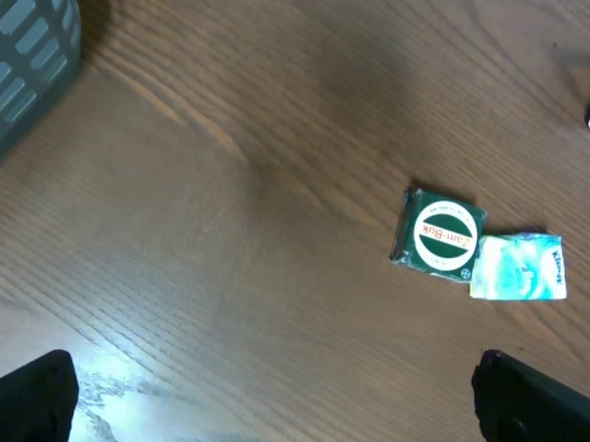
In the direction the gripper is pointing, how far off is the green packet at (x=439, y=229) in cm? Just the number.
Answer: 22.7
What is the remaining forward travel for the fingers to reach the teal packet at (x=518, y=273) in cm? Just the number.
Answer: 21.2
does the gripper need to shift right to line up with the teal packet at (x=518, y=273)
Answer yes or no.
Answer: yes
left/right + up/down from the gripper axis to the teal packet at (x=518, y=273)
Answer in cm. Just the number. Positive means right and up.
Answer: [20.0, -10.6]
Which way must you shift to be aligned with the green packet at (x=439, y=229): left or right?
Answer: right
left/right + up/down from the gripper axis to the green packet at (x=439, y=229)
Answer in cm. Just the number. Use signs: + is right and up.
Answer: [13.5, -7.3]
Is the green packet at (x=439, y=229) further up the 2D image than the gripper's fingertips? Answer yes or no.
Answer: yes
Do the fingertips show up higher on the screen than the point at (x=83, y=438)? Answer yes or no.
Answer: yes
